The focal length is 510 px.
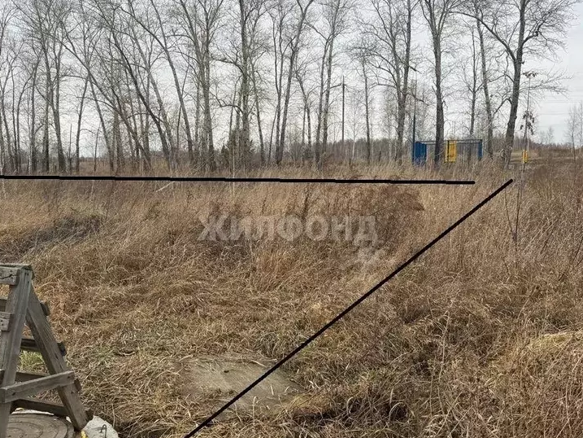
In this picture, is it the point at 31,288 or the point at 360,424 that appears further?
the point at 360,424

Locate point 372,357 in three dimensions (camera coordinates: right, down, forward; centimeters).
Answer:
(67, 115, 419)

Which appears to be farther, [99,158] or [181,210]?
[99,158]

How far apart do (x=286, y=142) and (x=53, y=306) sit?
27261 millimetres

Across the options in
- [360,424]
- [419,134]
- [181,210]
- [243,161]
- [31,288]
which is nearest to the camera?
[31,288]

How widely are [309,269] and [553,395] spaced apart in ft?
15.3

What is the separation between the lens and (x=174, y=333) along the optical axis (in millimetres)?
5300

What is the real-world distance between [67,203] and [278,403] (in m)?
8.69

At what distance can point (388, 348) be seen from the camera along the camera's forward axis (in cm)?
426

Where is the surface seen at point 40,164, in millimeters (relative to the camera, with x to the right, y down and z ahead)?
(-14940, -3236, 30656)

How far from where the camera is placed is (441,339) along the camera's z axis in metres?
4.04

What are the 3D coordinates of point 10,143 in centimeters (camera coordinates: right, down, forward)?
(-1505, -400, 2763)

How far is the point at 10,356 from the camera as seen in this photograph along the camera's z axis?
8.36ft

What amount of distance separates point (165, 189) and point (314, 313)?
603 centimetres

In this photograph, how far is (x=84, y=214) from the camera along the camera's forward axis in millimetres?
9992

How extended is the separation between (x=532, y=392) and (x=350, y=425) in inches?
45.8

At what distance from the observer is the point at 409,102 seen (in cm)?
2780

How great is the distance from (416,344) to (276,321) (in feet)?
6.24

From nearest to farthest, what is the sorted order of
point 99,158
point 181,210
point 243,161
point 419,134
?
1. point 181,210
2. point 243,161
3. point 419,134
4. point 99,158

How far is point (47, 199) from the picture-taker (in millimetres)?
11167

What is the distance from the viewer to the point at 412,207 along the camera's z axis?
7.92m

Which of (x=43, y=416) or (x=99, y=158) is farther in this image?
(x=99, y=158)

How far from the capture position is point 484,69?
26487mm
